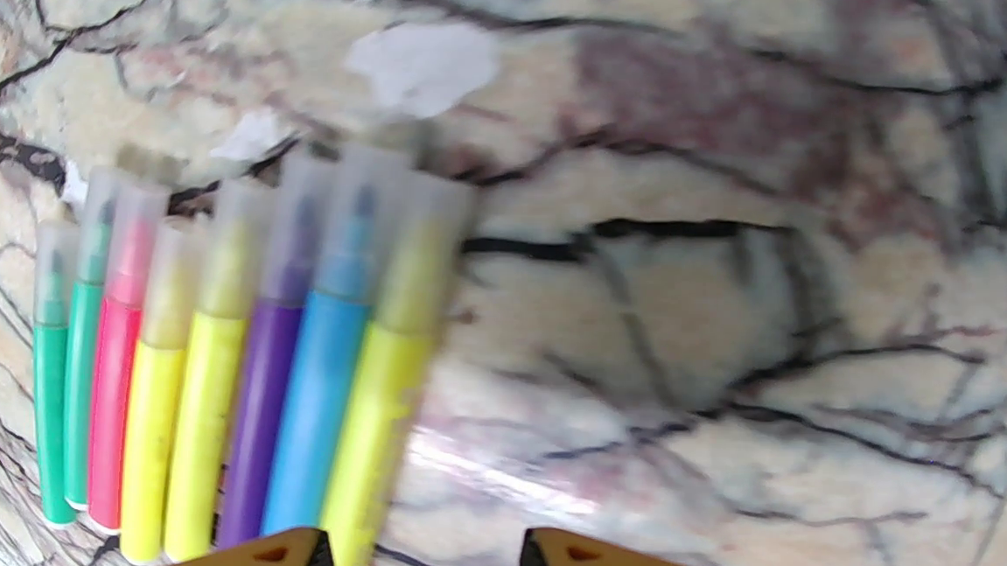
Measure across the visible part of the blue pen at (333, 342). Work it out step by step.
True size ≈ 1.5 cm
Edges: (300, 335), (359, 349)
Apparent size = √((359 − 300)² + (349 − 335)²) = 61 px
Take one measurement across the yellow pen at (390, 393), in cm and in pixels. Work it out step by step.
True size ≈ 1.5 cm
Edges: (354, 384), (415, 400)
Apparent size = √((415 − 354)² + (400 − 384)²) = 63 px
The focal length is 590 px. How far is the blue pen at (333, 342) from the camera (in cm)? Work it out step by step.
Depth = focal length × true size ÷ apparent size = 590 × 1.5 ÷ 61 = 14.5 cm
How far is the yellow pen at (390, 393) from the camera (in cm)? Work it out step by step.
Depth = focal length × true size ÷ apparent size = 590 × 1.5 ÷ 63 = 14.0 cm
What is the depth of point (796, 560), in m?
0.12
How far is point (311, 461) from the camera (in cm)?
13.7
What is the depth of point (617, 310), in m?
0.13
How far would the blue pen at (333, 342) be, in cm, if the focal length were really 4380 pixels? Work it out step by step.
Depth = focal length × true size ÷ apparent size = 4380 × 1.5 ÷ 61 = 107.7 cm
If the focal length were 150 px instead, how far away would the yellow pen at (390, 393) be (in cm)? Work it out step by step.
Depth = focal length × true size ÷ apparent size = 150 × 1.5 ÷ 63 = 3.6 cm
